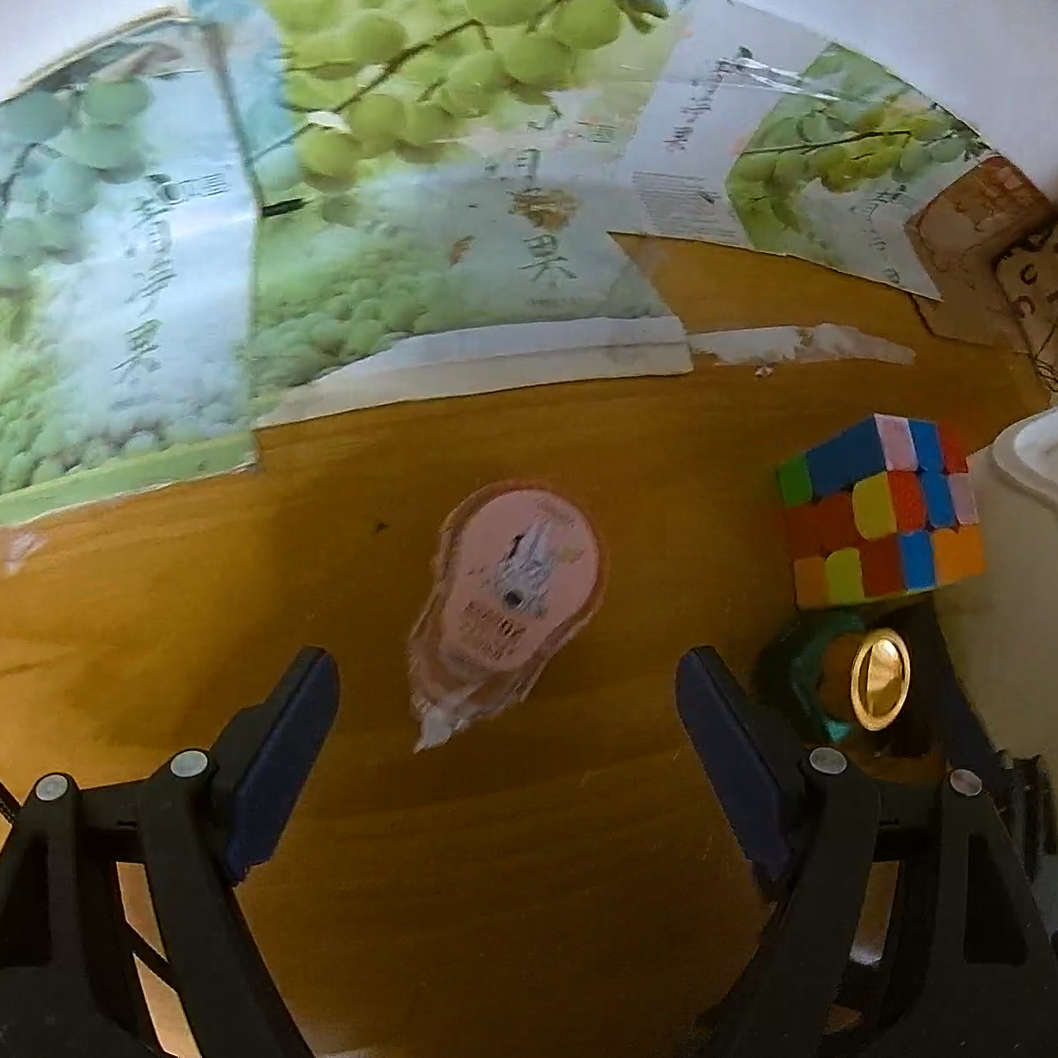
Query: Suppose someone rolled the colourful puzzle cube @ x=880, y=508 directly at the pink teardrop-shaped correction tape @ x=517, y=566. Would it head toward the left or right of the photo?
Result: Left
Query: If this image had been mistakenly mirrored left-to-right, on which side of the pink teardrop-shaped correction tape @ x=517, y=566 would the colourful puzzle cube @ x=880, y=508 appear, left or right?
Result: Left
